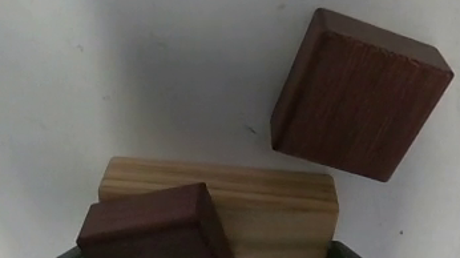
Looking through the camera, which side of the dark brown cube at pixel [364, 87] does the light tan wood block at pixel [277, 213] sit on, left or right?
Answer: left
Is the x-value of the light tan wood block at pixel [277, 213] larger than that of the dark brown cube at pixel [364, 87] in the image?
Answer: no
